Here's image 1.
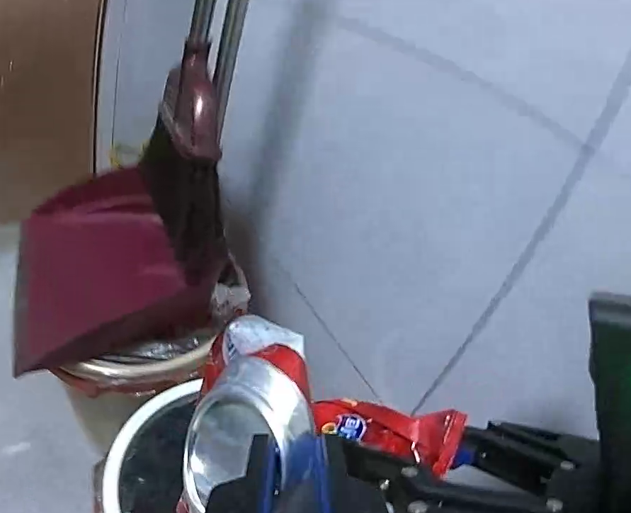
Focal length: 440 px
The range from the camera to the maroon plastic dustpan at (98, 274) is 44.7 cm.
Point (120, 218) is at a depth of 54.0 cm.
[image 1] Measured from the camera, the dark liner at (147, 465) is 36.8 cm away.
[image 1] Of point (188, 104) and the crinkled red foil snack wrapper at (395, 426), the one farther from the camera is point (188, 104).
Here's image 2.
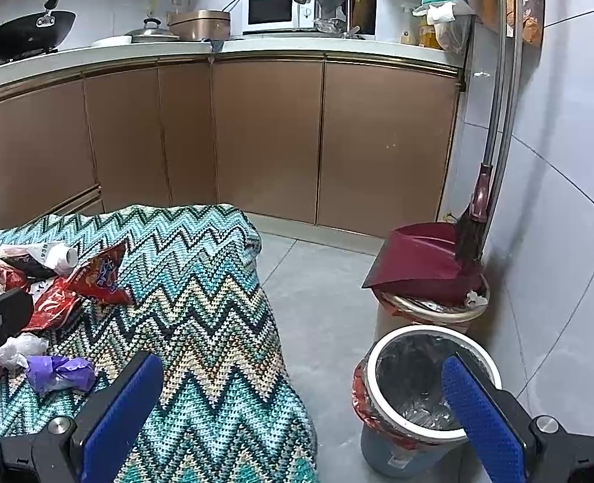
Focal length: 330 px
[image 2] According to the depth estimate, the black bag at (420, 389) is 63.5 cm from the camera.
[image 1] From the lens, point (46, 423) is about 56.6 cm away.
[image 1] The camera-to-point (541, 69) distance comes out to 23.9 cm.
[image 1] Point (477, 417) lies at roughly 31.7 cm from the camera.
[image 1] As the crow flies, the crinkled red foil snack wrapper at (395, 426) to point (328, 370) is 29.5 cm.
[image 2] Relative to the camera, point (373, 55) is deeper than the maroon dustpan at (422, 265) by 22.3 cm.
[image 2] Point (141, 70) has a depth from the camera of 83.3 cm.
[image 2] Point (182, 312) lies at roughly 32.8 cm from the camera.
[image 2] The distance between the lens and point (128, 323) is 30.3 cm.
